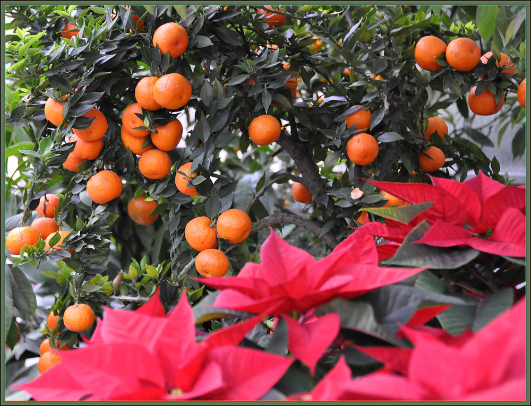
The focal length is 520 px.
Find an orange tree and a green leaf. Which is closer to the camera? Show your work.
Orange tree: at (217, 135), depth ≈ 87.0 cm
Green leaf: at (429, 253), depth ≈ 51.9 cm
Depths: 51.9 < 87.0
Closer: green leaf
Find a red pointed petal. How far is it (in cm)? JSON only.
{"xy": [246, 372], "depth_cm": 43.3}
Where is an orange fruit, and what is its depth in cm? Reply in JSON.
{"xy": [172, 91], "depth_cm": 80.1}
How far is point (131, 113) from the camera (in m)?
0.872
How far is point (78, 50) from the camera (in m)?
0.814
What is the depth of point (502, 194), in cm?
54.7
